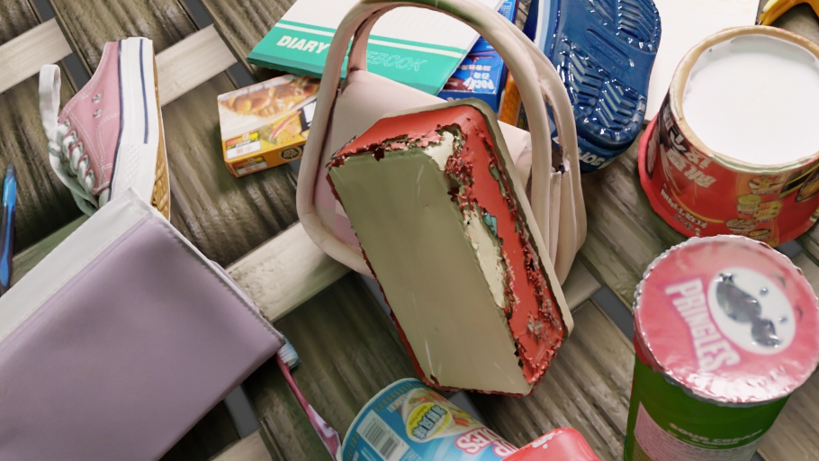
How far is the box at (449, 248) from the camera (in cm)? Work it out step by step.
Opposite edges: (400, 113), (515, 395)
Actual size ~ 17.6 cm
Size in the image = sqrt((515 - 400)**2 + (395 - 113)**2) = 305 px
Focal length ~ 830 px
Depth = focal length * actual size / size in the image = 830 * 17.6 / 305 = 47.9 cm
